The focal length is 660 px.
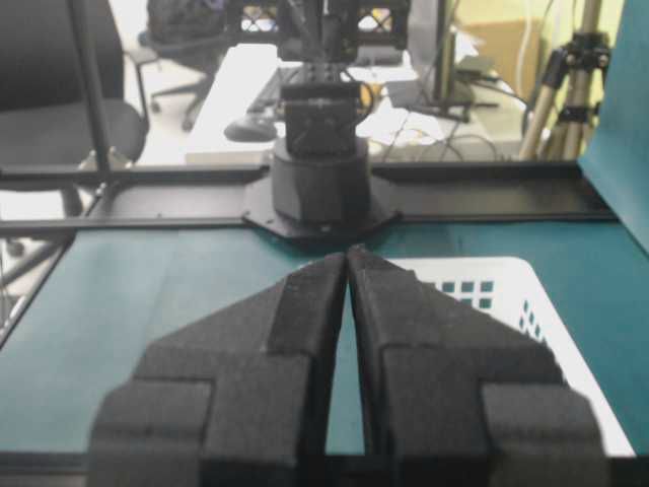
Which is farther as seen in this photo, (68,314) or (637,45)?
(637,45)

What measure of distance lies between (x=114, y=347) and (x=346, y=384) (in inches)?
8.48

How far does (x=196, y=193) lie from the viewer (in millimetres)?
865

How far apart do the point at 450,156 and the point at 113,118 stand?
95.0 cm

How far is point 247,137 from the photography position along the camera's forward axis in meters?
1.132

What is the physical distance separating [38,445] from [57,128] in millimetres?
1368

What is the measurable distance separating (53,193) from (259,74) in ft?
2.176

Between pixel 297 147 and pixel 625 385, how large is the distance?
0.391m

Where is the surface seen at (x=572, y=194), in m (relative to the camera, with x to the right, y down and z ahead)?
(0.342, -0.080, 0.894)

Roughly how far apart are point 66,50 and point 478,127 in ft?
3.811

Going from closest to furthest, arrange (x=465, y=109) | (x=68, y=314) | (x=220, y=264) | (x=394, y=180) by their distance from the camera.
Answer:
(x=68, y=314) < (x=220, y=264) < (x=394, y=180) < (x=465, y=109)

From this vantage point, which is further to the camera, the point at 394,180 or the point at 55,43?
the point at 55,43

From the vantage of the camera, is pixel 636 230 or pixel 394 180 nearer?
pixel 636 230

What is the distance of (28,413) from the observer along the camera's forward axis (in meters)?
0.521

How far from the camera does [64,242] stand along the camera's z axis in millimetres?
751

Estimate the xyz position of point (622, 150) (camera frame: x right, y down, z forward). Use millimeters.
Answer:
(367, -124, 800)

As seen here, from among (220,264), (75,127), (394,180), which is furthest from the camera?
(75,127)

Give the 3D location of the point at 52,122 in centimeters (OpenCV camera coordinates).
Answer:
(-70.3, -34.3, 172.7)

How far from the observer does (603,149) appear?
866mm

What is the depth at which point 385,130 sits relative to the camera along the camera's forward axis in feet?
4.057

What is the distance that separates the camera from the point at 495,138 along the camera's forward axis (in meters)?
1.254

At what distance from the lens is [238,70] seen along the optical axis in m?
1.476

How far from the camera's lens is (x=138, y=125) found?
169.0 cm
